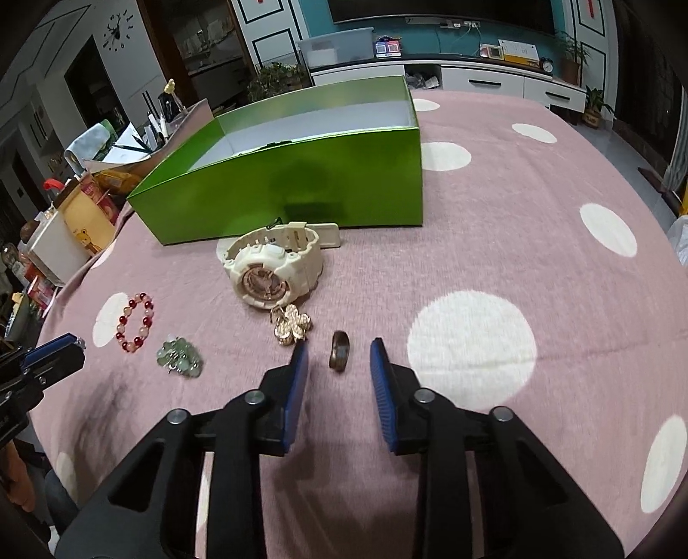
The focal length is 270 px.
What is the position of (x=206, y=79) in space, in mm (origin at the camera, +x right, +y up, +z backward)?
(-1566, 2338, -2139)

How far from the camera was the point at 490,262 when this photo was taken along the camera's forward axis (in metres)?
0.150

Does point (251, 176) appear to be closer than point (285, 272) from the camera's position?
No

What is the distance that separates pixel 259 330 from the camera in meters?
0.157

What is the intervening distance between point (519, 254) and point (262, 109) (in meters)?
0.349

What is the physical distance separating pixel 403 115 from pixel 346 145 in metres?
0.209

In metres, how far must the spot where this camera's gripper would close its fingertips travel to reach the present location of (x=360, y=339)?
0.016

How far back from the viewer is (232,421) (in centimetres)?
6.5

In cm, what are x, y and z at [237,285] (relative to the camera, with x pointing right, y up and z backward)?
(-5.9, -0.4, -14.4)

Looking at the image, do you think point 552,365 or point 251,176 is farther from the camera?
point 251,176

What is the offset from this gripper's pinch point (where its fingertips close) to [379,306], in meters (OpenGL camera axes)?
(0.021, 0.021, -0.021)

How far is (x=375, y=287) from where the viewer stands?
0.159m

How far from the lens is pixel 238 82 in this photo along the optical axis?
271.1 centimetres

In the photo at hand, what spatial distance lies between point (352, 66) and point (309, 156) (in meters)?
1.688

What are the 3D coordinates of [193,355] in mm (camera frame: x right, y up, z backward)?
(-93, -48, -145)

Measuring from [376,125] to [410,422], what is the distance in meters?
0.337

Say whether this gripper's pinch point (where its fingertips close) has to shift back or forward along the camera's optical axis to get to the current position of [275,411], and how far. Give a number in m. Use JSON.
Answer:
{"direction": "back", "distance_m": 0.055}

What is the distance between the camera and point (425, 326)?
0.136 metres

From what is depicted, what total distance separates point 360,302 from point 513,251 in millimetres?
110

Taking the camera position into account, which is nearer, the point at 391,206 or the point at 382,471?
the point at 382,471

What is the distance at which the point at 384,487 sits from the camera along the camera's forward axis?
0.090 m

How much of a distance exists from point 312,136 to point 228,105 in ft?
11.278

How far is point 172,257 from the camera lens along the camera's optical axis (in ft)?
0.763

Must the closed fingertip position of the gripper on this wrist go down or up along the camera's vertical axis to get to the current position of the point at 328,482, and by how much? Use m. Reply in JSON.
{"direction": "down", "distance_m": 0.058}

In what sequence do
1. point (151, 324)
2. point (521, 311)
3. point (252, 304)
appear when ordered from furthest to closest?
point (151, 324) → point (252, 304) → point (521, 311)

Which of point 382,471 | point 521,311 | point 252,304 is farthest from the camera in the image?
point 252,304

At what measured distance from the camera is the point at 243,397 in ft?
0.249
